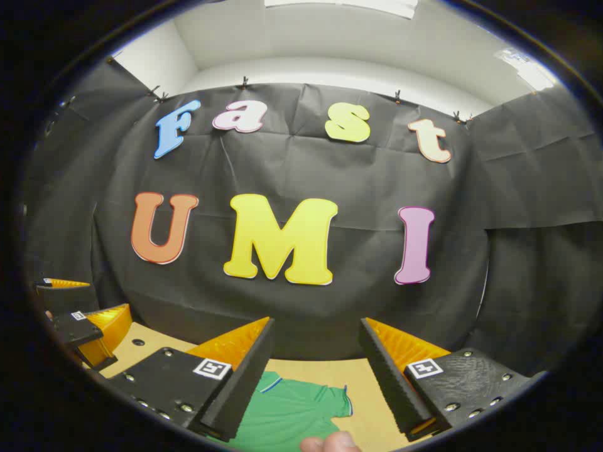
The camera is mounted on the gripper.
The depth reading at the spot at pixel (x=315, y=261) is 64.5 centimetres.
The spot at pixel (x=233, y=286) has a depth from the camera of 61.8 centimetres.
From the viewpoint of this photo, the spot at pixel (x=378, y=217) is 68.5 centimetres away.
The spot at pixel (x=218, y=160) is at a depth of 69.4 centimetres.
